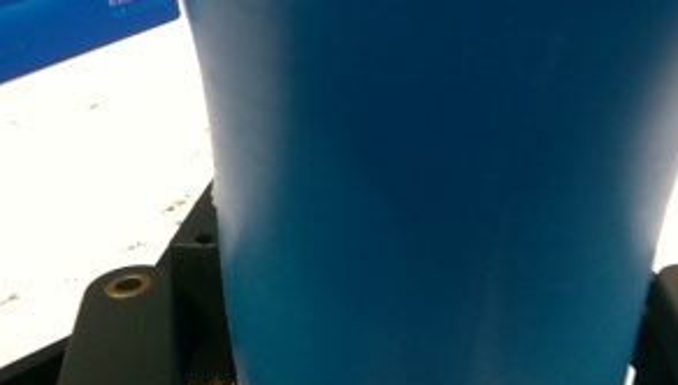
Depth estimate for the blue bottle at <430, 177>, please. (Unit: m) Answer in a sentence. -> In camera coordinates, the blue bottle at <430, 177> has a depth of 0.045 m.
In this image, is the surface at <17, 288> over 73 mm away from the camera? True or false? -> true
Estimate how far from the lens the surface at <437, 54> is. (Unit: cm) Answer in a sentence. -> Measured from the camera, the surface at <437, 54> is 3.9 cm away.
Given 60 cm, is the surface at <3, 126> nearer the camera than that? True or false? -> true
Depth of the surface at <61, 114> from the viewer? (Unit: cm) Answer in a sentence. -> The camera is separated from the surface at <61, 114> by 28.4 cm.
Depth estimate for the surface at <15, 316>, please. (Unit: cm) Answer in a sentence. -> From the lens, the surface at <15, 316> is about 17.2 cm away.
